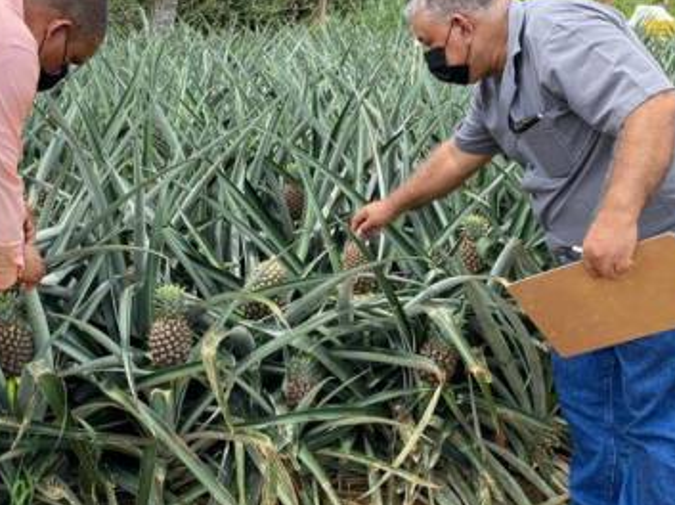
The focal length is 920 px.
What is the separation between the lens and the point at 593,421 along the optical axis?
2298mm

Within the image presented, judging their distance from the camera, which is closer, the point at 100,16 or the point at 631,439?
the point at 100,16

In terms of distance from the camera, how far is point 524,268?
8.25ft

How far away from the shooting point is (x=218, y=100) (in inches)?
141

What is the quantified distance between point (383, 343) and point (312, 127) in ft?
3.21

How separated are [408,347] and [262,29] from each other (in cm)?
477

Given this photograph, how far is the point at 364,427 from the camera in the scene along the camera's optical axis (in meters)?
2.41

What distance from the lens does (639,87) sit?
1.82 meters

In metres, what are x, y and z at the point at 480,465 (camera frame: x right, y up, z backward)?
(0.36, -0.54, -2.41)

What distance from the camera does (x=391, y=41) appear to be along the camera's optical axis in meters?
5.51

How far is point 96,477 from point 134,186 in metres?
0.69

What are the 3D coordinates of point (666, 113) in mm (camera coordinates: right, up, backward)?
(620, 265, -1804)

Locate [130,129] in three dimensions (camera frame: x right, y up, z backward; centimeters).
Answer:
(-64, 38, -279)

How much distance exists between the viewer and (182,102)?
11.2ft

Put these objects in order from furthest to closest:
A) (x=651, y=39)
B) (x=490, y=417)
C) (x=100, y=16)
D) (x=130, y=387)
(x=651, y=39) > (x=490, y=417) > (x=130, y=387) > (x=100, y=16)

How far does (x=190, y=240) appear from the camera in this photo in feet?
8.44

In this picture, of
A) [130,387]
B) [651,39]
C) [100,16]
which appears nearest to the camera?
[100,16]

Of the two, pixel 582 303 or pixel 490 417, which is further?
pixel 490 417

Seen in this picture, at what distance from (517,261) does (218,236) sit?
83 cm

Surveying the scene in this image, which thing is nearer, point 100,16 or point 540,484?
point 100,16

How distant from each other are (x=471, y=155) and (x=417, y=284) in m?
0.39

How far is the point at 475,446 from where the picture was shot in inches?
96.3

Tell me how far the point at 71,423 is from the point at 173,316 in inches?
13.1
